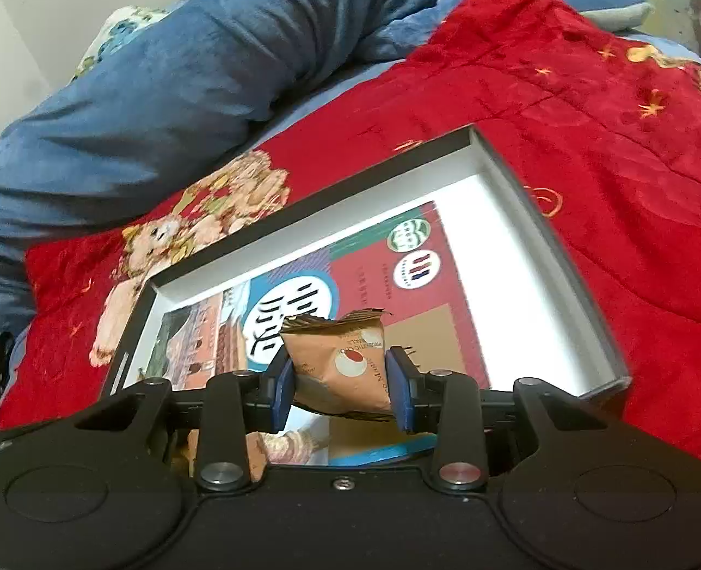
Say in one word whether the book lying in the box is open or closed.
Closed
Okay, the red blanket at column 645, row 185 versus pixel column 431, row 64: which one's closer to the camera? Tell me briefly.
The nearer one is the red blanket at column 645, row 185.
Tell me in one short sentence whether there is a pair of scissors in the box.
No, there are no scissors in the box.
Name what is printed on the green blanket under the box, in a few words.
The blanket under the box is red.
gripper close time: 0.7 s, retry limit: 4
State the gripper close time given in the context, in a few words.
0.7 s
